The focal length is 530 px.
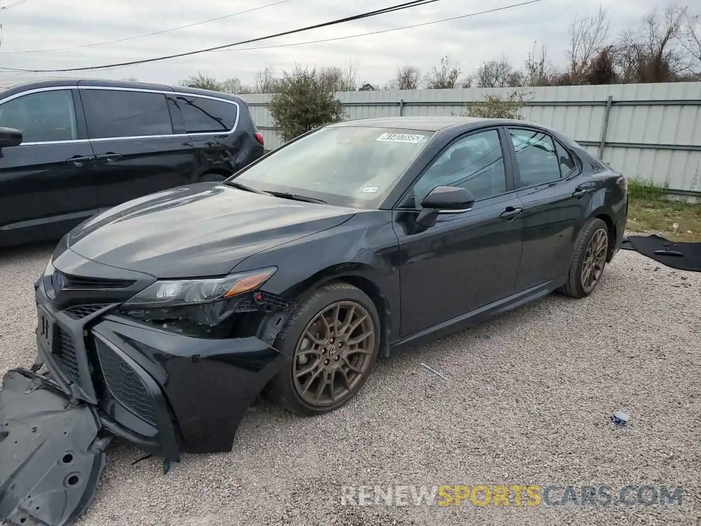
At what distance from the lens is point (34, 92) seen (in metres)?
5.19

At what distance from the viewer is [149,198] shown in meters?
3.50

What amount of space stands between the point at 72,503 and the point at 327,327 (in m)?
1.34

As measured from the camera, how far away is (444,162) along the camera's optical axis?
344cm

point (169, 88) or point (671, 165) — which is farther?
point (671, 165)

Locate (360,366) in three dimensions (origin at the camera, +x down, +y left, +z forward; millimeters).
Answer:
(587, -54, 3021)

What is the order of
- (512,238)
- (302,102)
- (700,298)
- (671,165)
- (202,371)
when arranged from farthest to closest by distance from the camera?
1. (302,102)
2. (671,165)
3. (700,298)
4. (512,238)
5. (202,371)

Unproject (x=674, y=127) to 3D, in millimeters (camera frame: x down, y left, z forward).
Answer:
(-2618, -6268, 10266)

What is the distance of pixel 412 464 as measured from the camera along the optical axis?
2553 mm

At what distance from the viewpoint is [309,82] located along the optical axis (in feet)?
48.9

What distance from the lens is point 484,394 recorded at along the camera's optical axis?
3.22 meters

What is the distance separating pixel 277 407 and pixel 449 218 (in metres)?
1.55

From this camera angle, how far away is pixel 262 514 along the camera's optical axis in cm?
222

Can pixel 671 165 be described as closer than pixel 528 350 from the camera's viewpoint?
No

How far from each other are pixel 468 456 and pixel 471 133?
2.14 metres

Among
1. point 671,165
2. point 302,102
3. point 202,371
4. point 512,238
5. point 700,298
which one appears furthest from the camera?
point 302,102

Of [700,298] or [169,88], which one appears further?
[169,88]

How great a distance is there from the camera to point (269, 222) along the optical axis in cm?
280

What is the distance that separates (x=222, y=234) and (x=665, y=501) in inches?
94.2

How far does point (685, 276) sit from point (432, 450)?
14.5 ft

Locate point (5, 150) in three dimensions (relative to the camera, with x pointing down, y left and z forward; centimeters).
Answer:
(-105, 324, 499)

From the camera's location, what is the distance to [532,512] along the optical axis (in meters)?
2.29

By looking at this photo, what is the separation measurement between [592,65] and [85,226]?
2961 centimetres
